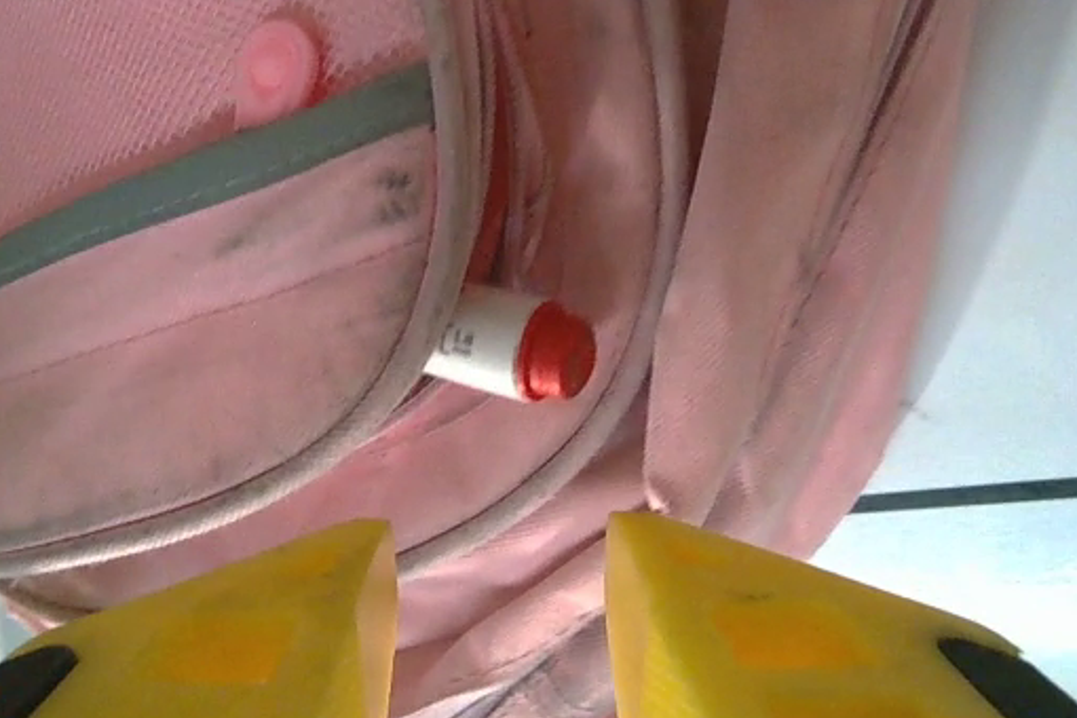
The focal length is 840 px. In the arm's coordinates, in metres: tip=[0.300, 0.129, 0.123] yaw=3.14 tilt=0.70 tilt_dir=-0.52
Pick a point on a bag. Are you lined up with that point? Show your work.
Bag: pixel (265, 41)
Spot straight below the gripper: (659, 445)
Offset right in the image ≈ -0.060 m
Offset up in the image ≈ 0.064 m
Image right, in the arm's axes = (cos(yaw), sin(yaw)) = (cos(3.14), sin(3.14)) = (-1.000, 0.002)
Image up, in the arm's axes = (-sin(yaw), cos(yaw)) = (-0.002, -1.000)
Move = offset right × image right + offset up × image up = -0.060 × (-1.000, 0.002) + 0.064 × (-0.002, -1.000) = (0.060, -0.064) m
Goal = tip + move = (0.300, 0.129) + (0.060, -0.064) = (0.360, 0.065) m
Length of the move = √(0.060² + (-0.064)²) = 0.088 m
Lined up (within 0.02 m)? 0.088 ≥ 0.02, so no
